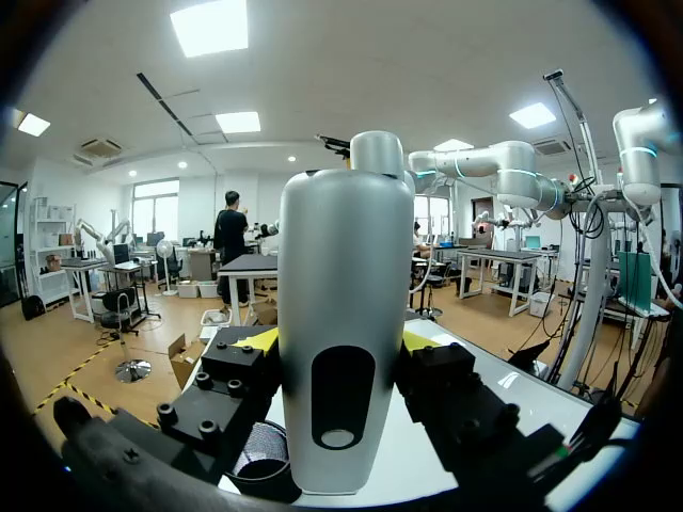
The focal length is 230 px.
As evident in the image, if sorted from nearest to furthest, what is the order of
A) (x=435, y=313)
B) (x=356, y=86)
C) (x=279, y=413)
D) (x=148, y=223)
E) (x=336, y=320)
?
(x=336, y=320)
(x=279, y=413)
(x=356, y=86)
(x=435, y=313)
(x=148, y=223)

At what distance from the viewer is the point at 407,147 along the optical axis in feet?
12.846

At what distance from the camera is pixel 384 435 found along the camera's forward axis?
0.240m

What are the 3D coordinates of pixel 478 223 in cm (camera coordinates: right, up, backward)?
(211.9, 39.2, -300.2)

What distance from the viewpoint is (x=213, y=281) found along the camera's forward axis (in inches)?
134.26

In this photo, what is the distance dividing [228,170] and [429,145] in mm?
4387

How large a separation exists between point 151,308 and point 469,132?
18.465ft

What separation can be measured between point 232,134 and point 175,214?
2941 mm

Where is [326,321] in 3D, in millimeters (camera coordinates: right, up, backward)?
(-5, -25, -74)

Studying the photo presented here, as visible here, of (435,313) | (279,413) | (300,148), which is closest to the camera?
(279,413)

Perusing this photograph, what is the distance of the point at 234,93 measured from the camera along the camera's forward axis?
6.188 feet

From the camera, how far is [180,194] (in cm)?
441.0

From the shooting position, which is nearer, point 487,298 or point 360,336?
point 360,336

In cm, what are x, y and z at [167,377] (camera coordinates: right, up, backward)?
(-134.7, -99.5, -113.6)

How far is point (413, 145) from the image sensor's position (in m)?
3.807

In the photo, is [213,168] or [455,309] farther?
[213,168]

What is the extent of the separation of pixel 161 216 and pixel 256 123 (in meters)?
3.854

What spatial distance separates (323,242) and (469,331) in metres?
2.549

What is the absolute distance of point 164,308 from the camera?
2.459 m

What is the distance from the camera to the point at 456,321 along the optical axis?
7.589 ft

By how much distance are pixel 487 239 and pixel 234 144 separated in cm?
652.5

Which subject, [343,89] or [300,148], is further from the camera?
[300,148]

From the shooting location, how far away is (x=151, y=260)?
2.106 meters
